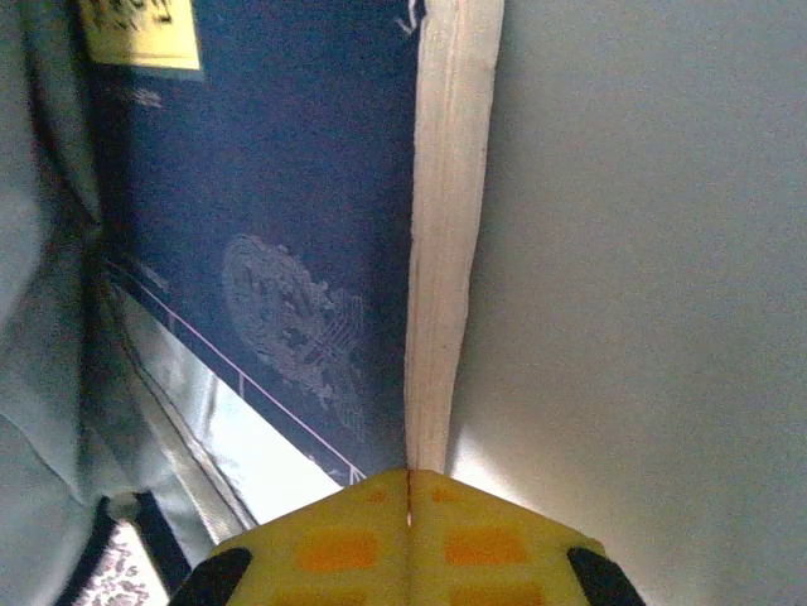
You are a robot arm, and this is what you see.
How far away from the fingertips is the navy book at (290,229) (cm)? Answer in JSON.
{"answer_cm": 6.6}
